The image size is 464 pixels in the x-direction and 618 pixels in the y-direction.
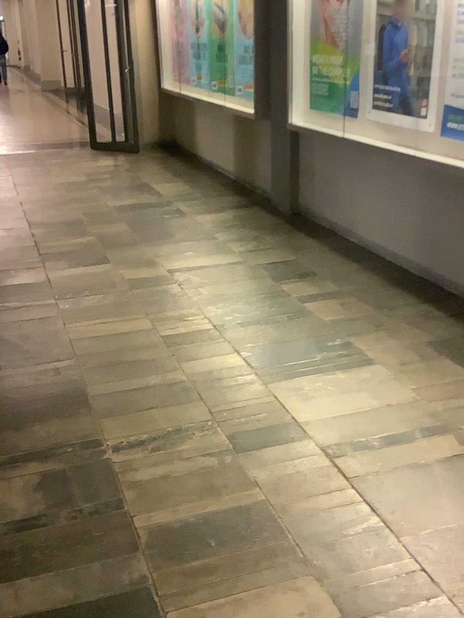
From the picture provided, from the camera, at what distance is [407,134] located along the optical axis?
15.1ft

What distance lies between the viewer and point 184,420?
10.1 feet

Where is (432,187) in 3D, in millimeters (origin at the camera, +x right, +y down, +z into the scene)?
(1201, -730, 4492)

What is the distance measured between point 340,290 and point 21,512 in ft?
8.51

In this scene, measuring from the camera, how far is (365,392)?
327 cm

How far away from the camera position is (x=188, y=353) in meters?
3.72

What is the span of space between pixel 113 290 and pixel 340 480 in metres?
2.39

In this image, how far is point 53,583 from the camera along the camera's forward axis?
2178 millimetres

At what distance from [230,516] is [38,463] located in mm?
789

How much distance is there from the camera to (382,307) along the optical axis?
4.27 m

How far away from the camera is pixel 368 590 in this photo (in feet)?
6.96

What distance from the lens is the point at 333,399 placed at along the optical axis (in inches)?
127

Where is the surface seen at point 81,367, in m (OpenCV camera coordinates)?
(-0.72, 0.28, 3.60)

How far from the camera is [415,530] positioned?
2371mm

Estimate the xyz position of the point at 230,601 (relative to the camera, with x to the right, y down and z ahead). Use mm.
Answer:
(-4, 814, 2099)
